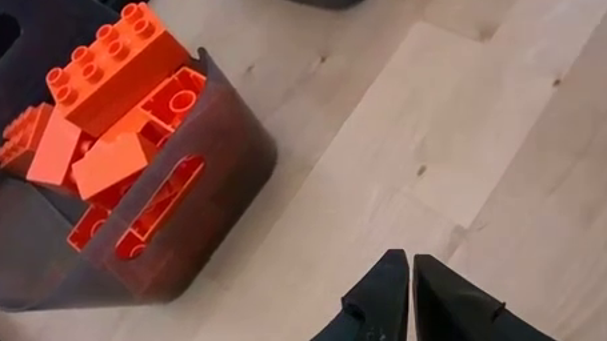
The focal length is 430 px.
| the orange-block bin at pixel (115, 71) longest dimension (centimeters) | 6 |
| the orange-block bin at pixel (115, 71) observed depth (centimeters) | 20 |
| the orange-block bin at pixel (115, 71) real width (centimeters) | 4 |
